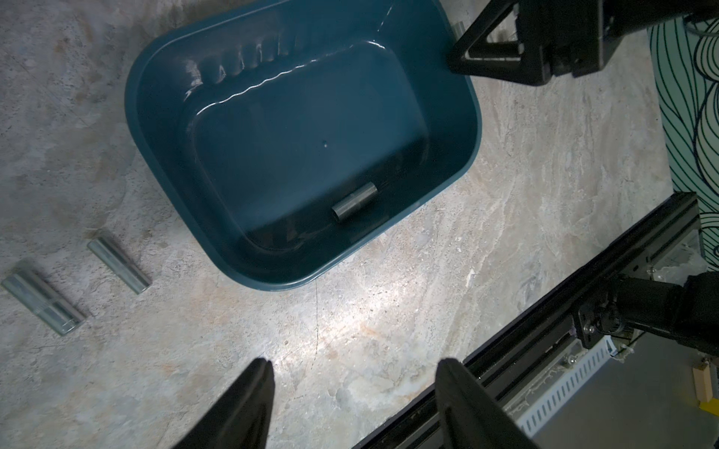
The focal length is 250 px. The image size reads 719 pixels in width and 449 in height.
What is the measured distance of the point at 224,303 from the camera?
0.712ft

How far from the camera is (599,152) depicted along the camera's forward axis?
0.381 m

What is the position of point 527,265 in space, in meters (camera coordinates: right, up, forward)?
(0.229, -0.047, 0.335)

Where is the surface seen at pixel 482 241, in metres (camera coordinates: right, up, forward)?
(0.156, -0.017, 0.308)

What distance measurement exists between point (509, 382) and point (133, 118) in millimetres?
447

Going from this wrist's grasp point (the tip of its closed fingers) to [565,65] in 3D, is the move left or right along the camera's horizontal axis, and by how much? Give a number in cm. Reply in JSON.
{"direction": "right", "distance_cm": 14.0}

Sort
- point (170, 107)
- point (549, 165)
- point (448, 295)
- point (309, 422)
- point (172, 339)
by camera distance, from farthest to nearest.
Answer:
1. point (549, 165)
2. point (448, 295)
3. point (309, 422)
4. point (172, 339)
5. point (170, 107)

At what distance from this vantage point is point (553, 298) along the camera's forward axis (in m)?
0.357

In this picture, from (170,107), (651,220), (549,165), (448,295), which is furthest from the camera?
(651,220)

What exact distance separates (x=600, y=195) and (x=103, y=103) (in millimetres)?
599

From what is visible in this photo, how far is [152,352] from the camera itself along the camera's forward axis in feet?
0.658

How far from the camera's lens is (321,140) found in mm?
240

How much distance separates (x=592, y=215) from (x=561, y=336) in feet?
0.581

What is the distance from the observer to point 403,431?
0.272 metres

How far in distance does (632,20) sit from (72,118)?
0.370 metres

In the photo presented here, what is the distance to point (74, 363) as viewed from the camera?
0.605ft

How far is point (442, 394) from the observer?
0.089 m

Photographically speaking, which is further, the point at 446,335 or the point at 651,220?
the point at 651,220

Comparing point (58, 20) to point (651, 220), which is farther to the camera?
point (651, 220)

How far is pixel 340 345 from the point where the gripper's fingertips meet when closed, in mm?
170

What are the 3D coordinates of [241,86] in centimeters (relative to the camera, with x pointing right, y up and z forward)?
(-9.7, 11.2, 21.3)

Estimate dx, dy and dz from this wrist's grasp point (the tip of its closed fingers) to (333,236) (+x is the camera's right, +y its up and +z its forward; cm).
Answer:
(-2.0, 4.3, 13.2)

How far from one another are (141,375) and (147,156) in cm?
16.6

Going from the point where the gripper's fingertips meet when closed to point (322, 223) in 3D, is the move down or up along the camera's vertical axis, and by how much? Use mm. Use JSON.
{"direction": "up", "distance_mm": 54}

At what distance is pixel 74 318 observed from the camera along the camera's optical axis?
176 mm

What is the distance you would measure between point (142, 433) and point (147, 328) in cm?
8.0

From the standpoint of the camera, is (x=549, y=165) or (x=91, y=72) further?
(x=549, y=165)
